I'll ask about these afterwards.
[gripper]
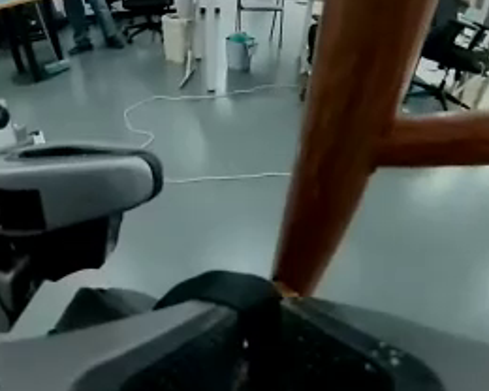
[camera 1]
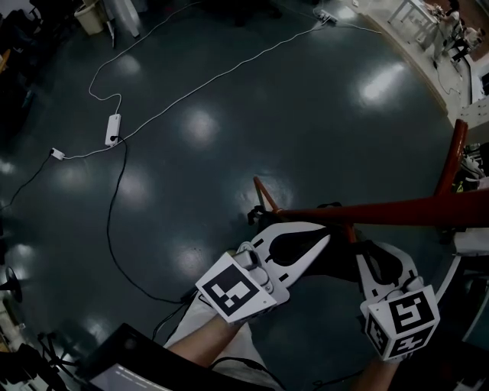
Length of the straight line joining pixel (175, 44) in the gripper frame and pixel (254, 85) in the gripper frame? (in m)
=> About 0.87 metres.
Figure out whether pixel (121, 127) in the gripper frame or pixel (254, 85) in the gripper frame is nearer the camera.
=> Pixel (121, 127) in the gripper frame, by the look of it.
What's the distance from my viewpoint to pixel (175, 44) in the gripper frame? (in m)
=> About 2.35 metres from the camera.
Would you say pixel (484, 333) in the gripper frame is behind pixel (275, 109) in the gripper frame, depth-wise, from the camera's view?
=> nope
